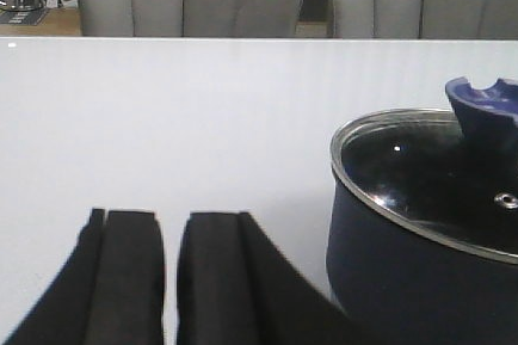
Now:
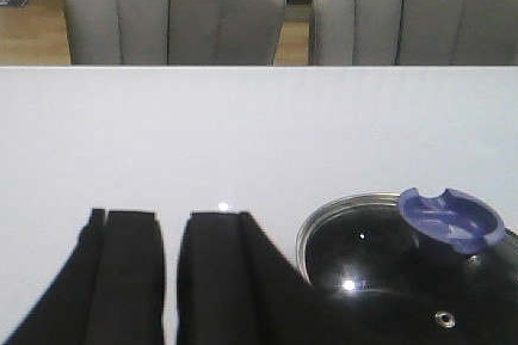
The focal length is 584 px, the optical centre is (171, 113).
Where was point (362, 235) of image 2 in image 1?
[402, 146]
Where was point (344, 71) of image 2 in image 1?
[366, 43]
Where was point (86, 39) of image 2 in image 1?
[99, 30]
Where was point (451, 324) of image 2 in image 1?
[515, 204]
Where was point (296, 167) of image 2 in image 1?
[322, 119]
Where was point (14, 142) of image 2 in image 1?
[26, 96]
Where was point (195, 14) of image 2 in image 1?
[210, 6]
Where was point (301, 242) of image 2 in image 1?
[336, 147]
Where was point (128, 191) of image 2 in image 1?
[144, 137]
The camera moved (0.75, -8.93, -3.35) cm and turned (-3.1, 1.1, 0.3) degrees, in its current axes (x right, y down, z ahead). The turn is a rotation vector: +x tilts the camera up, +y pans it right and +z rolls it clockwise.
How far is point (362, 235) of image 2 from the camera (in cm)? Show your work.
Same point in image 1: (402, 146)
Lens distortion: small
Corrected for the turn = (402, 146) rotated by (3.1, -1.1, -0.3) degrees = (389, 113)
Shift in y = 113 - 235 = -122 px
Pixels from centre = 113 - 113 = 0 px
Depth = (focal length × move down - pixels from centre × move ahead) / shift = (584 × (-8.93) - 0 × (-3.35)) / (-122) = (-5215.12 - 0) / (-122) = -5215.12 / (-122) = 42.7 cm
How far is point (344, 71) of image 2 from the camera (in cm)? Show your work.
Same point in image 1: (366, 43)
Lens distortion: small
Corrected for the turn = (366, 43) rotated by (3.1, -1.1, -0.3) degrees = (355, 10)
Shift in y = 10 - 71 = -61 px
Pixels from centre = 10 - 113 = -103 px
Depth = (focal length × move down - pixels from centre × move ahead) / shift = (584 × (-8.93) - (-103) × (-3.35)) / (-61) = (-5215.12 - 345.05) / (-61) = -5560.17 / (-61) = 91.2 cm
